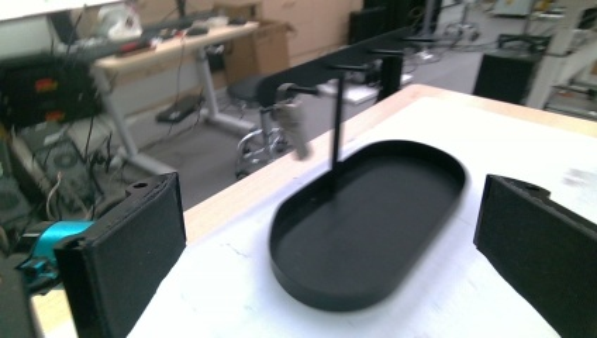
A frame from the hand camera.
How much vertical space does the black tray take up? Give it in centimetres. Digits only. 2.7
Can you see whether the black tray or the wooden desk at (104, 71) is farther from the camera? wooden desk
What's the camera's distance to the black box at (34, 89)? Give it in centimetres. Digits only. 193.3
